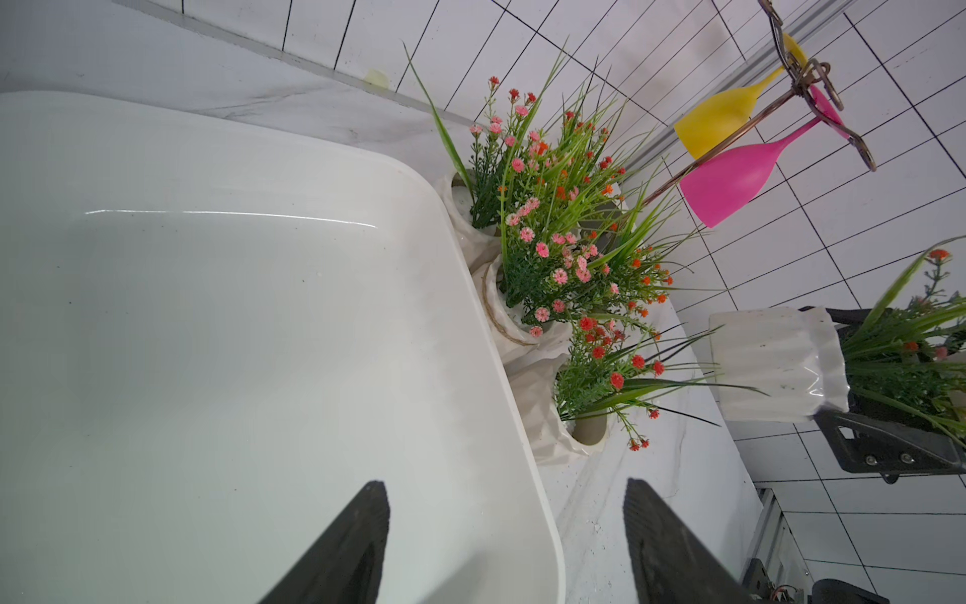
Suppose a fan blew on the white flower pot at <776, 351> from the side that faces the centre of the picture. Which way would it get pushed, left or right?
[A] left
[B] right
[B] right
Does the white flower pot at <776, 351> come after or before the image centre in a right-to-left scan?
[A] before
[B] after
[A] before
If the potted gypsophila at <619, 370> were removed, would the number of items to the left of the gripper, from the camera's view, go down?
[A] yes
[B] no
[B] no
